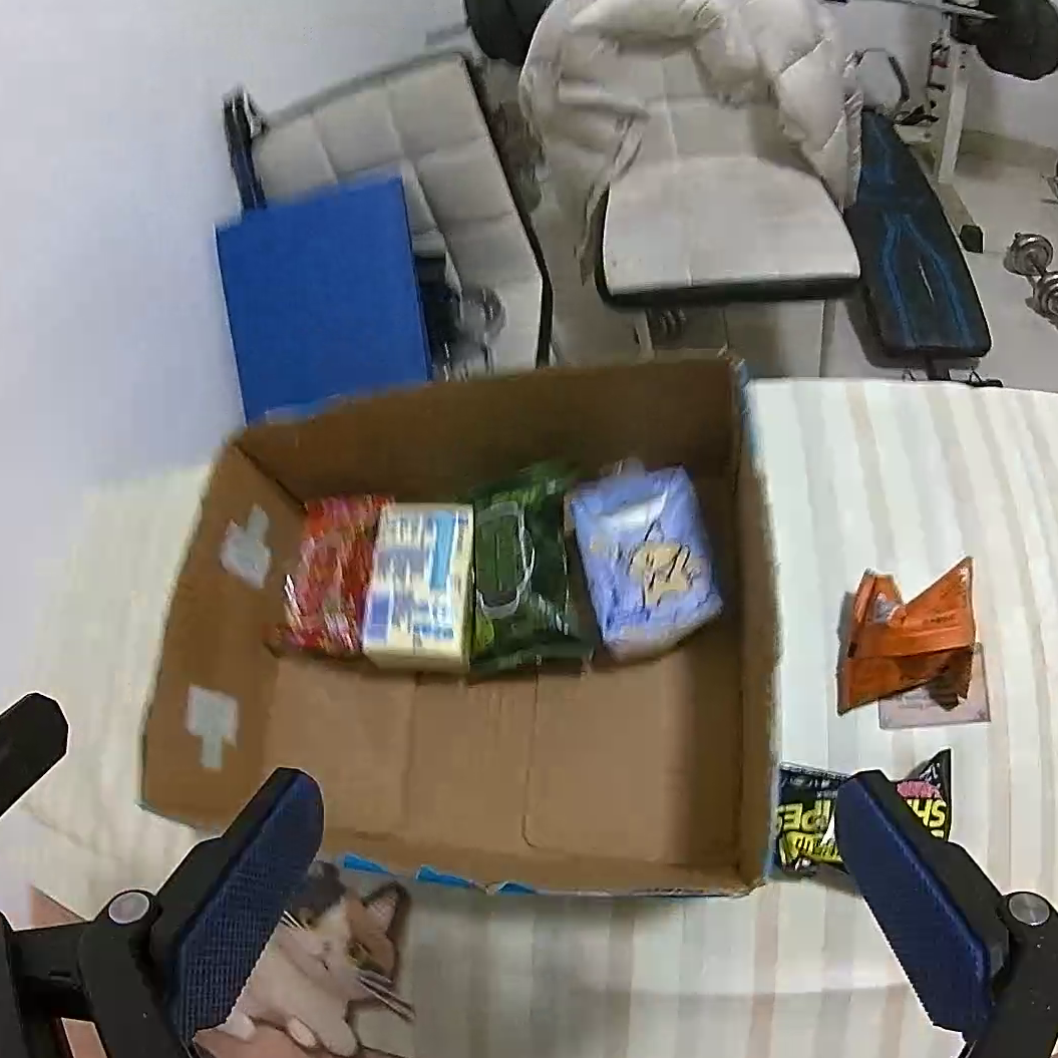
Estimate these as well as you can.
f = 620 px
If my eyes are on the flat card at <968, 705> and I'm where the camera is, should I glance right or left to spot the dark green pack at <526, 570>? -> left
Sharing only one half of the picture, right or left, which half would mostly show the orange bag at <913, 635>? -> right
